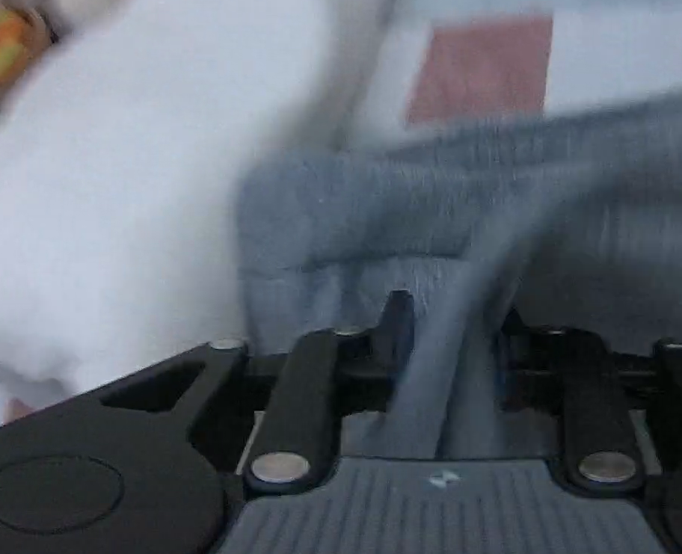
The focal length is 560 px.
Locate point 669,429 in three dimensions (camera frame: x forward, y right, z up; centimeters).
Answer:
(7.4, 5.0, -2.6)

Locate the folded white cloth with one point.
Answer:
[150,133]

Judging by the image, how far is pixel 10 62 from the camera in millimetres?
390

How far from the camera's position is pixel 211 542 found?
5.6 cm

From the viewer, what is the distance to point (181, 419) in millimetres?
78

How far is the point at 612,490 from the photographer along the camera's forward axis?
57 millimetres

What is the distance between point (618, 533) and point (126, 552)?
0.175 ft

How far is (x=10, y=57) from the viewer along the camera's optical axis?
388 millimetres

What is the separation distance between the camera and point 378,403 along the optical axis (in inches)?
3.98

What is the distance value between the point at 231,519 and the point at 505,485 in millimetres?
33

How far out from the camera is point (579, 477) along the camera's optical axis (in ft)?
0.198

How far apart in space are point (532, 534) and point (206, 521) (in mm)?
35

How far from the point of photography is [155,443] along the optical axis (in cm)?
7.1

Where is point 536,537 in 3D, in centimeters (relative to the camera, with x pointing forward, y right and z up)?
(5.2, 1.9, -2.8)
